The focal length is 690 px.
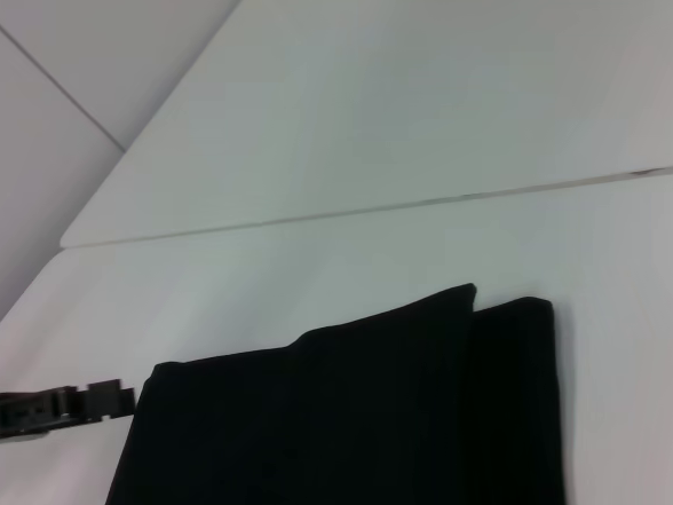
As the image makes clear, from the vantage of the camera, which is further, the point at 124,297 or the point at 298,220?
the point at 124,297

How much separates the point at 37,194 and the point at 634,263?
774mm

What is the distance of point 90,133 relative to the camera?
0.952 meters

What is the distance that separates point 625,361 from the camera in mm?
318

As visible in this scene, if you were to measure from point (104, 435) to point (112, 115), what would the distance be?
0.572 m

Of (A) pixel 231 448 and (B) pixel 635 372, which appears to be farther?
(A) pixel 231 448

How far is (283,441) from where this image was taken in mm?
404

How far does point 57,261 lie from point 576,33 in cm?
62.6

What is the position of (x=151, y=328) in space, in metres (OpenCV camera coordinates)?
(-0.157, 0.064, 0.593)

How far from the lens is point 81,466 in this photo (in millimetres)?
518

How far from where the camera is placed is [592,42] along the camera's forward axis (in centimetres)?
49.5

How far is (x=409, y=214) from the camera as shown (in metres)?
0.487

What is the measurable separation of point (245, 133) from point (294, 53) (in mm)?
140

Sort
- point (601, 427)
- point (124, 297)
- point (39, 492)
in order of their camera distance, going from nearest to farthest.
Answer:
point (601, 427)
point (39, 492)
point (124, 297)

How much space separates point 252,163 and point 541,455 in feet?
1.514

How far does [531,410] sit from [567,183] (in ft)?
0.504

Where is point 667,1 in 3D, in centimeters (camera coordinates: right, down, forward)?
(22.7, -17.2, 47.6)

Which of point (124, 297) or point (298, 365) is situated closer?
point (298, 365)

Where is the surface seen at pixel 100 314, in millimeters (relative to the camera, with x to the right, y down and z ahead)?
(-227, 60, 674)

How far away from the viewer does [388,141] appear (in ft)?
1.862

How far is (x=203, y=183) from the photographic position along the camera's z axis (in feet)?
2.411

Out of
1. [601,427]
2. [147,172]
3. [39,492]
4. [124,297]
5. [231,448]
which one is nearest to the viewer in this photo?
[601,427]

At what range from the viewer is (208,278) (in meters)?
0.592
